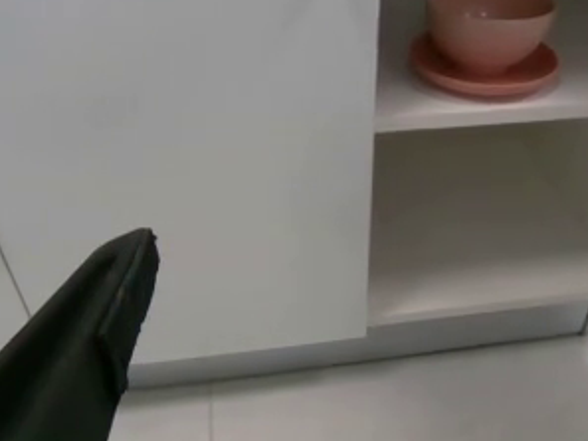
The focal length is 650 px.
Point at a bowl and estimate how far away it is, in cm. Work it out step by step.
Location: (486, 42)
Opposite edges: (430, 27), (549, 27)
Apparent size = 549 − 430 = 119 px
Physical size ≈ 12.3 cm
Distance = focal length × physical size / apparent size = 650 × 12.3 / 119 = 67.2 cm
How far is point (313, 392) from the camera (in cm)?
85.8
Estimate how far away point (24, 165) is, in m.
0.587
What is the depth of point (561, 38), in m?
0.793
